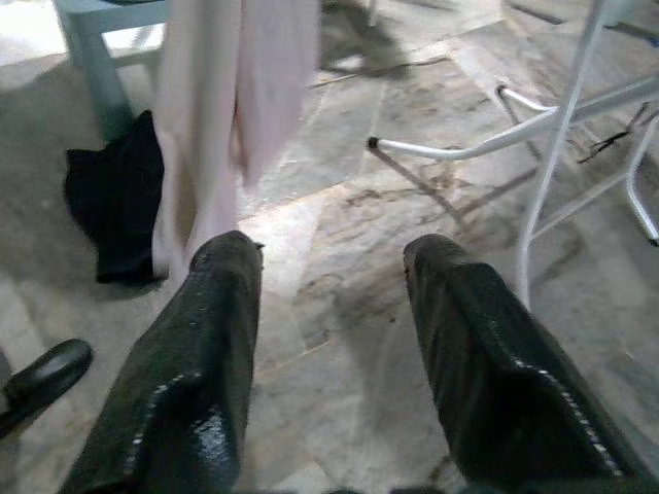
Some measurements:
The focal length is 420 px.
Query: Is the spot at column 458, row 154 further back in the scene than the spot at column 224, row 316?
(1) Yes
(2) No
Result: 1
Query: farther from camera: the spot at column 463, row 240 or the spot at column 575, row 176?
(1) the spot at column 575, row 176
(2) the spot at column 463, row 240
Result: 1
Query: Find the distance between the spot at column 66, row 220 and the camera.
(1) 44.6cm
(2) 83.0cm
(3) 154.5cm
(4) 287.6cm
Result: 2
Query: What depth does the camera see the spot at column 32, row 154 at?
(1) 164.2cm
(2) 87.5cm
Result: 2
Query: Find the depth of the spot at column 331, row 422.
(1) 161.3cm
(2) 354.6cm
(3) 779.5cm
(4) 73.4cm
Result: 4
Query: How far is the spot at column 458, row 154 from the spot at column 224, row 316?
(1) 47.0cm
(2) 24.2cm
(3) 177.6cm
(4) 91.4cm
Result: 4
Query: How far is the spot at column 66, row 220 located from the spot at column 575, row 176?
(1) 243.3cm
(2) 122.8cm
Result: 2
